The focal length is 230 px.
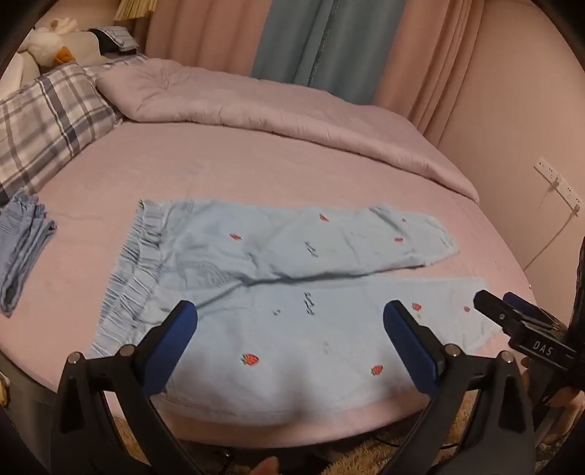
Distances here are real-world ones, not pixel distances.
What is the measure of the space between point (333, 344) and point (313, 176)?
383 millimetres

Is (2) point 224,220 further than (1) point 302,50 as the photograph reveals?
No

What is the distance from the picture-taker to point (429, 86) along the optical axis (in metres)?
1.136

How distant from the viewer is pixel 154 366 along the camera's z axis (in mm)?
64

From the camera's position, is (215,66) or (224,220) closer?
(224,220)

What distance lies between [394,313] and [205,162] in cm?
47.7

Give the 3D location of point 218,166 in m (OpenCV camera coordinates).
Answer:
(-0.165, -0.157, 0.448)

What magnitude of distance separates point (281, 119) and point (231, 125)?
160mm

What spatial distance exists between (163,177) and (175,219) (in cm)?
15.7

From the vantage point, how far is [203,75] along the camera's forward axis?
0.901 meters

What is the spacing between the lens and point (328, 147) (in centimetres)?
69.1

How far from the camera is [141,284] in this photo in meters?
0.202

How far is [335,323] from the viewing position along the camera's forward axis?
0.847 ft

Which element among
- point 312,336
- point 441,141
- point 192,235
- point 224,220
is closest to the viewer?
point 312,336

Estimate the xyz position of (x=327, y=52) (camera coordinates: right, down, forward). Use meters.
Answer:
(0.197, -1.139, 1.008)

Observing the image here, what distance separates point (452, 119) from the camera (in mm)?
1281

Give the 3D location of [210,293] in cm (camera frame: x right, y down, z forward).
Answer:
(-9.6, 6.1, 23.6)

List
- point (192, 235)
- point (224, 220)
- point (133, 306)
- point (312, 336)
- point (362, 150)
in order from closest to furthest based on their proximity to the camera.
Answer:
1. point (133, 306)
2. point (312, 336)
3. point (192, 235)
4. point (224, 220)
5. point (362, 150)

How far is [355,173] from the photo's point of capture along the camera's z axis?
0.590 metres

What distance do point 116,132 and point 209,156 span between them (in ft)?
1.308

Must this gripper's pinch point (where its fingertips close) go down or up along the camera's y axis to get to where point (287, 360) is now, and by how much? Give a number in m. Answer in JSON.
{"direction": "down", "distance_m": 0.093}

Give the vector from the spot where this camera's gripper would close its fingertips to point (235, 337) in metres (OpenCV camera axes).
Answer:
(-0.063, 0.069, 0.085)

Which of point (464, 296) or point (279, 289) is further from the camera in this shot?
point (464, 296)

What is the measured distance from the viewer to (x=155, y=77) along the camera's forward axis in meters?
0.601

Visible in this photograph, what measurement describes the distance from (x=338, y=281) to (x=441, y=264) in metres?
0.265

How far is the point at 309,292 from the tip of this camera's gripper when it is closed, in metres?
0.158

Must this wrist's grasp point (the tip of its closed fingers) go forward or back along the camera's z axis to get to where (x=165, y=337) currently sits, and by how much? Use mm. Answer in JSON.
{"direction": "back", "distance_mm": 54}
